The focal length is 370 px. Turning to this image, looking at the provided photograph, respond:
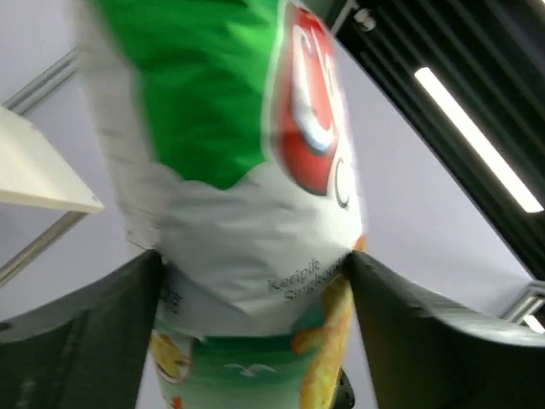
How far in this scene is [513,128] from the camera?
2314 millimetres

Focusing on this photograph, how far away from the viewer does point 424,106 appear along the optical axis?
2.735 meters

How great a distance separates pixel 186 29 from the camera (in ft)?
0.324

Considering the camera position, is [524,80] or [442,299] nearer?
[442,299]

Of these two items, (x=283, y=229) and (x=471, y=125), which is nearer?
(x=283, y=229)

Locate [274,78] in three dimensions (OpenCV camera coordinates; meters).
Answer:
(0.000, -0.036, 0.108)

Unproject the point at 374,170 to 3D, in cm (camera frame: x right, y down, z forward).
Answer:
(22.6, -7.6, 83.4)

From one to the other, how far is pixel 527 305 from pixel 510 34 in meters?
1.671

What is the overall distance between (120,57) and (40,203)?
15.66 inches

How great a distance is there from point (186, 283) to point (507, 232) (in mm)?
3323

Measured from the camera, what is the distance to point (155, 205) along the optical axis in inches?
4.68

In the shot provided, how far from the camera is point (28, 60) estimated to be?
2.238ft

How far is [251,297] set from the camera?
125 millimetres

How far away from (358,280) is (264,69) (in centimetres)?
8.2

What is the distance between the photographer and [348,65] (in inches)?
33.20

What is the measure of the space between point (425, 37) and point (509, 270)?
1.935 meters

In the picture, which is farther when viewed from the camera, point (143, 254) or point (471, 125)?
point (471, 125)

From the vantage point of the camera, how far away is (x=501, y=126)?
7.803 feet

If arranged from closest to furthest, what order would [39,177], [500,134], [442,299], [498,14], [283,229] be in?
1. [442,299]
2. [283,229]
3. [39,177]
4. [498,14]
5. [500,134]

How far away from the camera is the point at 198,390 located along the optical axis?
0.143 m

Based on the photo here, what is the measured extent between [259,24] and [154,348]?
0.126 metres

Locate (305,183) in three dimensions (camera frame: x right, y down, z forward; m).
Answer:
(0.010, -0.007, 0.119)

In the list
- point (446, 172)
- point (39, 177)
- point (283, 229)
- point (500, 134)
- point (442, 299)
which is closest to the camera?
point (442, 299)
